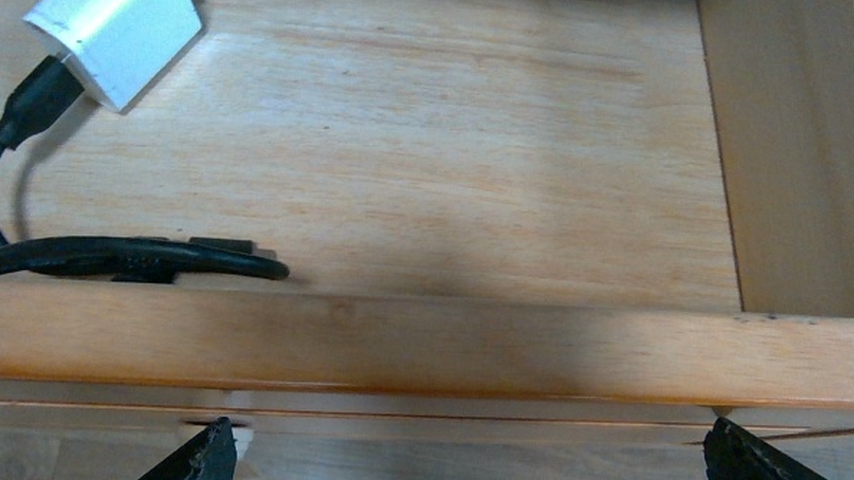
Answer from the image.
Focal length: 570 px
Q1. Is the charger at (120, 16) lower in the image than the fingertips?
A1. No.

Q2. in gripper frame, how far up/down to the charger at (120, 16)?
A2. 6 cm up.

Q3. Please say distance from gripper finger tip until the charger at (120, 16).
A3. 18 cm.

